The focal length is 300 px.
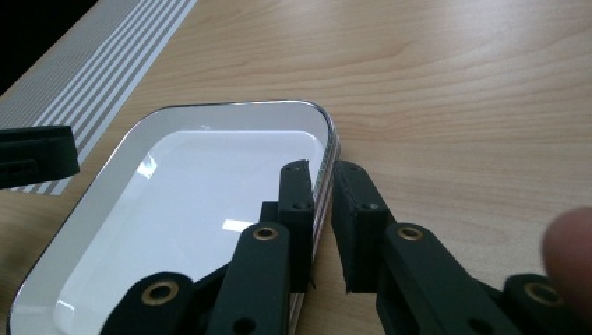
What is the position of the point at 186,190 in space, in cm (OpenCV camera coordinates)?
(-7.0, 1.5, 19.5)

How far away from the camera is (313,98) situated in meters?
0.21

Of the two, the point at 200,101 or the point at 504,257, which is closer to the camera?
the point at 504,257

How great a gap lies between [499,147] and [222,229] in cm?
14.6

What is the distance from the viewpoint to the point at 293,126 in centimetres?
18.4

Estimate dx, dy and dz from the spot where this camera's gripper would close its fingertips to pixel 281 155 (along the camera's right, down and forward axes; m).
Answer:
(-0.017, -0.013, 0.070)

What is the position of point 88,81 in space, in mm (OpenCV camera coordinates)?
(-258, -107, 376)

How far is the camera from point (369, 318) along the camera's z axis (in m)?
0.12

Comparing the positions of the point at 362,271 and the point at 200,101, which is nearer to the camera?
the point at 362,271

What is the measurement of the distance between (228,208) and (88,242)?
100 mm

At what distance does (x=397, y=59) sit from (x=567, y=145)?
106 mm

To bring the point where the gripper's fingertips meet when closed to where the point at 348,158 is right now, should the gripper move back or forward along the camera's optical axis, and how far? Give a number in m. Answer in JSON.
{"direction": "forward", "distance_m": 0.058}

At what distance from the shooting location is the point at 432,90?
175 millimetres

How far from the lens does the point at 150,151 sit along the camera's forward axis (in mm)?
228

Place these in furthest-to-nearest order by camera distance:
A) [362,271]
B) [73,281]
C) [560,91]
[73,281] → [560,91] → [362,271]

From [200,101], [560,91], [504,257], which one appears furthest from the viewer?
[200,101]

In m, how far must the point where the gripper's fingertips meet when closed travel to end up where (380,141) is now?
0.07

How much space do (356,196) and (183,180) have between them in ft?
0.50

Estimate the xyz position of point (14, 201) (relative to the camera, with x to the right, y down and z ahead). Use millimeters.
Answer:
(-256, 32, 275)

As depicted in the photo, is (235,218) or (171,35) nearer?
(235,218)

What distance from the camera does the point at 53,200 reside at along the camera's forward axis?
0.25 m

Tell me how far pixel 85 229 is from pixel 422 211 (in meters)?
0.20

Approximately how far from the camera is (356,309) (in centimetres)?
12.6

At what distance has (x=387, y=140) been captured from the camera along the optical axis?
0.17 meters

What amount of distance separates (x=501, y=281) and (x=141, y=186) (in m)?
0.21

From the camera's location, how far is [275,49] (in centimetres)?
26.0

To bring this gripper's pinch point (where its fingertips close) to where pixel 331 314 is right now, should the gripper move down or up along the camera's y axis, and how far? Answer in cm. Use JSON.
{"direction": "down", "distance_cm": 5.6}
